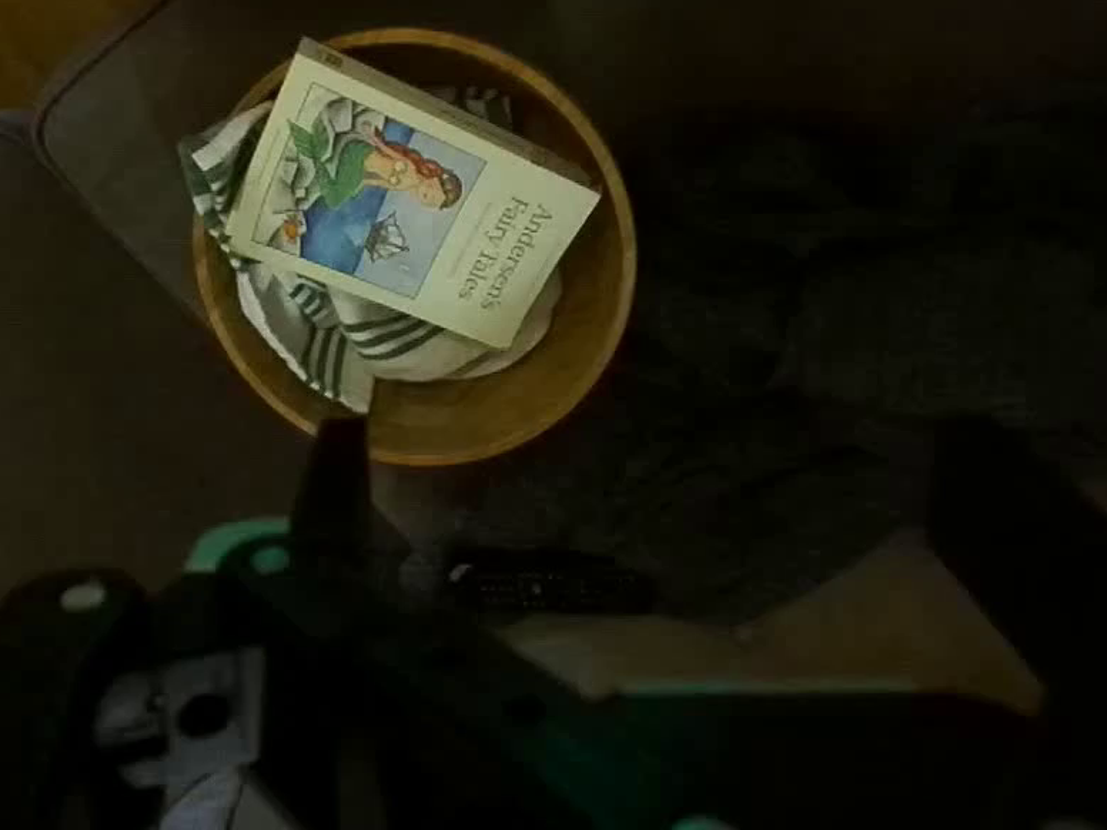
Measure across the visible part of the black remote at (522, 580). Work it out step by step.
Real span ~ 17.5 cm
Endpoints: (442, 579), (653, 583)
Span in the image = sqrt((653 - 442)**2 + (583 - 579)**2) = 211 px
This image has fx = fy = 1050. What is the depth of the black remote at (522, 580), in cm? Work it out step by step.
Depth = focal length * real span / span in the image = 1050 * 17.5 / 211 = 87.1 cm
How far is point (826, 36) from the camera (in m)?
0.723
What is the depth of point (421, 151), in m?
0.619
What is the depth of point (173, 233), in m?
0.794
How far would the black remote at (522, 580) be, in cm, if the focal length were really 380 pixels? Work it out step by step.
Depth = focal length * real span / span in the image = 380 * 17.5 / 211 = 31.5 cm
